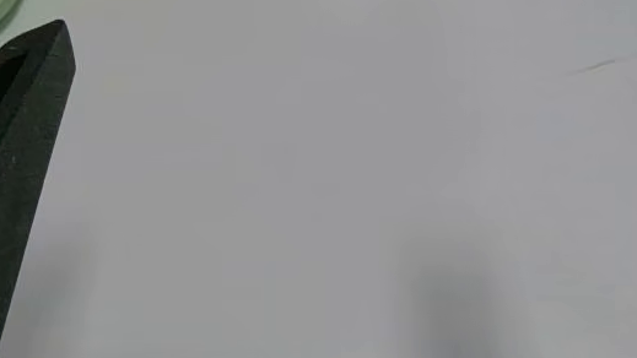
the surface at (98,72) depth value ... 25.4 cm.
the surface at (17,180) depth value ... 9.8 cm.
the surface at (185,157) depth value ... 23.4 cm.
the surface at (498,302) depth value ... 20.9 cm.
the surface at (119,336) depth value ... 19.9 cm.
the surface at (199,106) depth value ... 24.7 cm.
